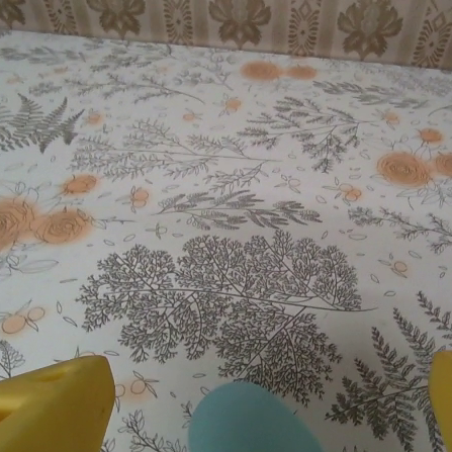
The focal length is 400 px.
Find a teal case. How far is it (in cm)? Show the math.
Location: (255, 427)
Edge pixels: (190, 423), (302, 423)
Size in pixels = 302 - 190 = 112 px
Real size: about 4.4 cm
Distance = focal length * real size / size in pixels = 400 * 4.4 / 112 = 15.7 cm
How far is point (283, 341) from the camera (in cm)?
20.3
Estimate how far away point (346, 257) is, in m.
0.241
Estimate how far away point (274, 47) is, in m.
0.455
